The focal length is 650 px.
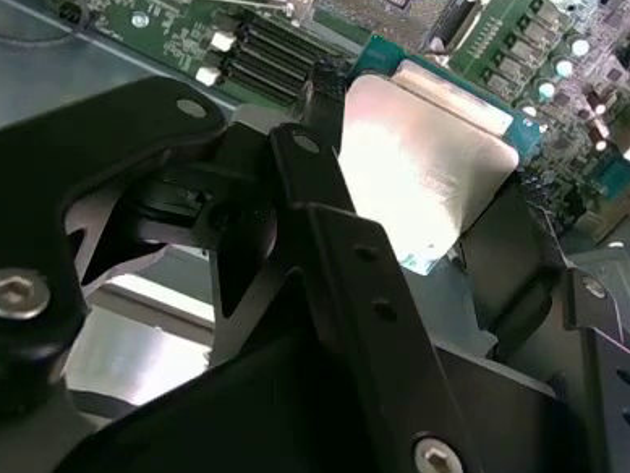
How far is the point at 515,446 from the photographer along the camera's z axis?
7.8cm

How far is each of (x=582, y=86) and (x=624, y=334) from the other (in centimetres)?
23.6

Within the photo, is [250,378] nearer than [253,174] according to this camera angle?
Yes

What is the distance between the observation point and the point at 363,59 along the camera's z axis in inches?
5.27

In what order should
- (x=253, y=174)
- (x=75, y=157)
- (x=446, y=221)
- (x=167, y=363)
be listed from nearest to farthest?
1. (x=75, y=157)
2. (x=253, y=174)
3. (x=446, y=221)
4. (x=167, y=363)

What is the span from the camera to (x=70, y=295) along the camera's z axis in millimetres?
67

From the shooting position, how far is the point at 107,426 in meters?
0.064

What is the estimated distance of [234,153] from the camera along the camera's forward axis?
0.354 feet

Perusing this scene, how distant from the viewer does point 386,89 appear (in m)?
0.135

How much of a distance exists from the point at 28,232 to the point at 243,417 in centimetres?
3.0

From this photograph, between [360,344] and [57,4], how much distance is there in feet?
0.975

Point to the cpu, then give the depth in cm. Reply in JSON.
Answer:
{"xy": [428, 157], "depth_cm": 14.4}

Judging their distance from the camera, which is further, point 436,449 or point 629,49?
point 629,49

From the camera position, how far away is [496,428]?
80mm

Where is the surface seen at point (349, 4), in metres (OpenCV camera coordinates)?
(0.016, -0.109, 0.294)

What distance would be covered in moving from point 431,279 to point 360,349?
245mm

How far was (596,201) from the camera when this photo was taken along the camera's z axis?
0.345 m

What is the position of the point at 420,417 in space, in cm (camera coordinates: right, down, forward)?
(1.1, 1.8, 6.5)
